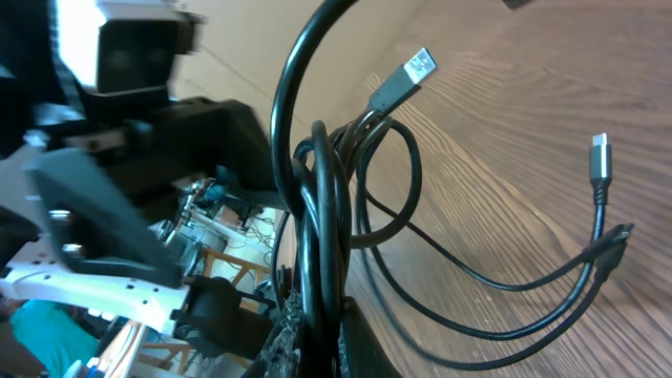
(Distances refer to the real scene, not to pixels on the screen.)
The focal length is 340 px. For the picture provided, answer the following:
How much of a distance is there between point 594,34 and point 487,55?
0.507ft

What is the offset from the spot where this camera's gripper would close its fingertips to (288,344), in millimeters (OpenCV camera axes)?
(-8, -5, -30)

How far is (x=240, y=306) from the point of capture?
0.521 metres

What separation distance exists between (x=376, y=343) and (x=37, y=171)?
15.4cm

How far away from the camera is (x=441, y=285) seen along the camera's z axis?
1.146 feet

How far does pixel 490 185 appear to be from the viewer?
0.368m

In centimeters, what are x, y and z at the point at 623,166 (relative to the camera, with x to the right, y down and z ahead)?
(23.2, -1.7, 27.0)

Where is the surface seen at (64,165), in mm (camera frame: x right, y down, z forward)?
(-113, -9, 142)

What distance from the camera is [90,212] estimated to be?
0.461ft

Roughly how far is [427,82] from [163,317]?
0.551 meters

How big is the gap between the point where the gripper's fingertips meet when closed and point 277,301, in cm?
49.0

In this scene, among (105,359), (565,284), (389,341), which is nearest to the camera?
(565,284)

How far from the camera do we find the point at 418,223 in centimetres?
42.9

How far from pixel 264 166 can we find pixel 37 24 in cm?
14.1

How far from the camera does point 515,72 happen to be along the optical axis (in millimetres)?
434

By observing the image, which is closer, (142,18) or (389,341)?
(142,18)

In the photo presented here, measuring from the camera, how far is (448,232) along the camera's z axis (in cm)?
37.9

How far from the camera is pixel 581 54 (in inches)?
14.35

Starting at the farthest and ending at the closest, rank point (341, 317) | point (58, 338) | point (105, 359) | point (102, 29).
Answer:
1. point (58, 338)
2. point (105, 359)
3. point (102, 29)
4. point (341, 317)

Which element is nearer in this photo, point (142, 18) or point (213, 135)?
point (142, 18)

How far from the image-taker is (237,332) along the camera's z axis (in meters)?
0.458

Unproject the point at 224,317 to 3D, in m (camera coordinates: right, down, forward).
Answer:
(-0.142, 0.170, 0.442)

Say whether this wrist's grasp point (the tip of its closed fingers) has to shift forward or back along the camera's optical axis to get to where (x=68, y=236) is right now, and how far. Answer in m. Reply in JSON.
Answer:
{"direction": "forward", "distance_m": 0.062}

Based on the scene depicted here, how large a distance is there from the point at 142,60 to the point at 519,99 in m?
0.397

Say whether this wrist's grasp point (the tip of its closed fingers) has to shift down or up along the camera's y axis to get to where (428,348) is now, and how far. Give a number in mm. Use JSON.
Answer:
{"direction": "down", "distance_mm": 118}

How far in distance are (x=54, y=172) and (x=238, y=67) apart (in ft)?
2.486

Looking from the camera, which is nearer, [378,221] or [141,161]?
[141,161]
